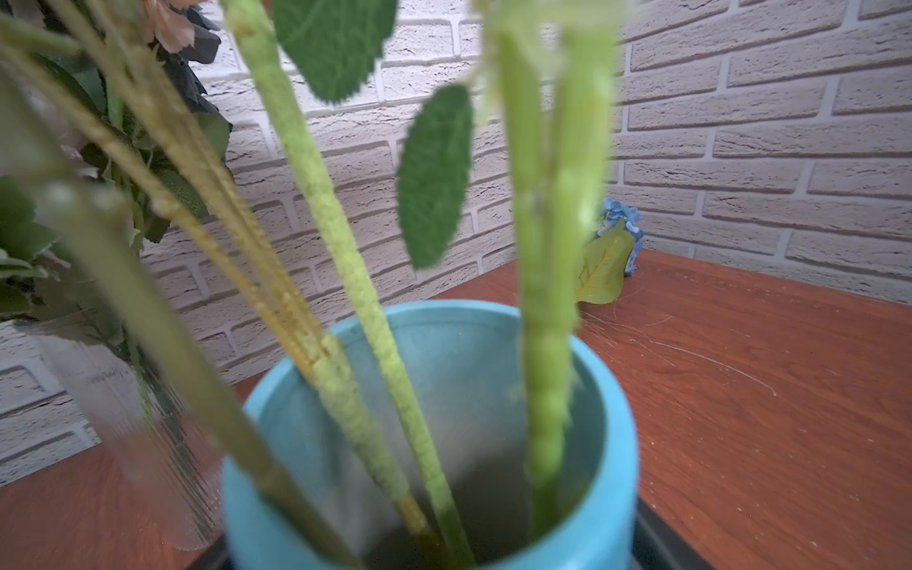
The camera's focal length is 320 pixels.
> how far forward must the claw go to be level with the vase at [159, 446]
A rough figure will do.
10 cm
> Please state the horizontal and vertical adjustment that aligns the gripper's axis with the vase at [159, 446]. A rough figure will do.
left 21 cm, down 11 cm
